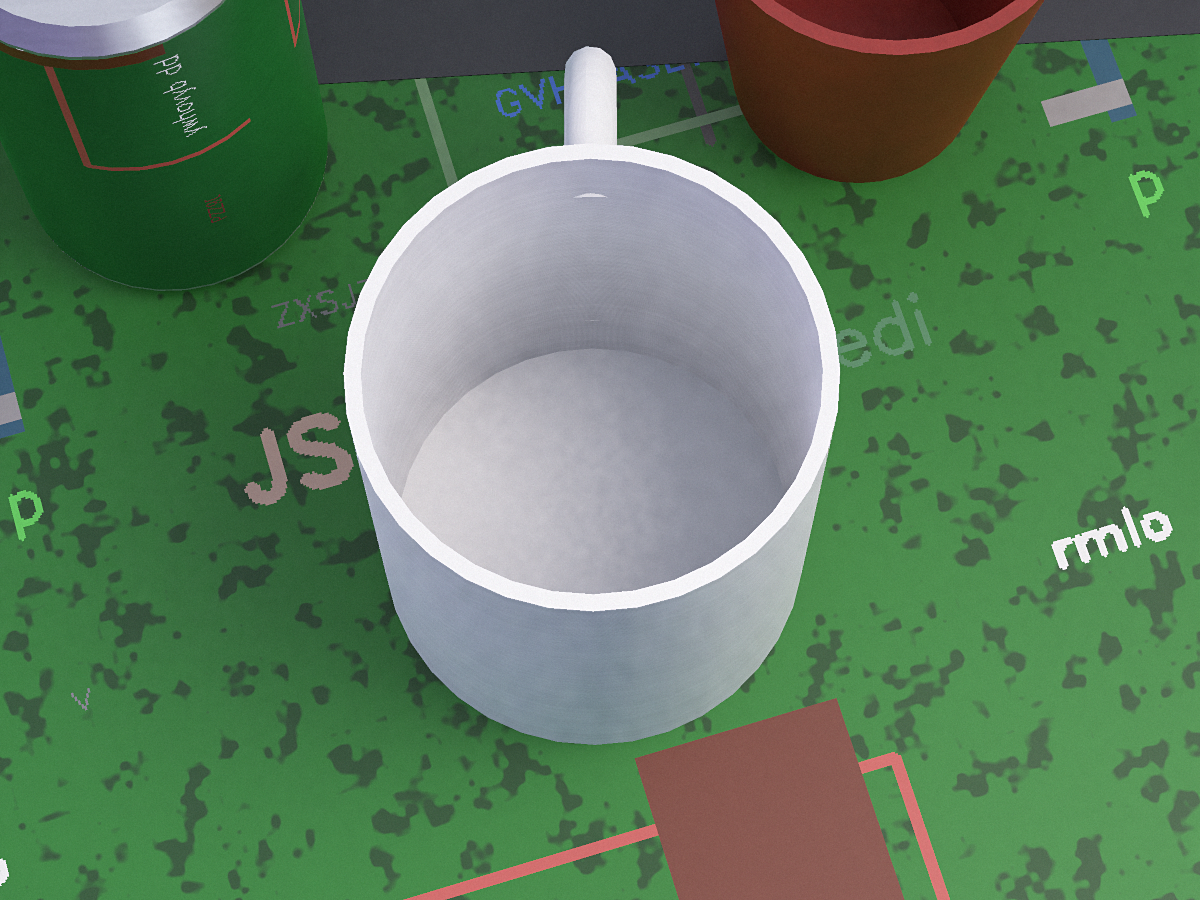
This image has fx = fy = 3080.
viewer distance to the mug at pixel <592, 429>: 25.2 in
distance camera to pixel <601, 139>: 22.4 in
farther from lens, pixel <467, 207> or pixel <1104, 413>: pixel <1104, 413>
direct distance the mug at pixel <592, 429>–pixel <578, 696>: 3.0 in
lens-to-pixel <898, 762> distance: 24.5 in
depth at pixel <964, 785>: 24.5 in
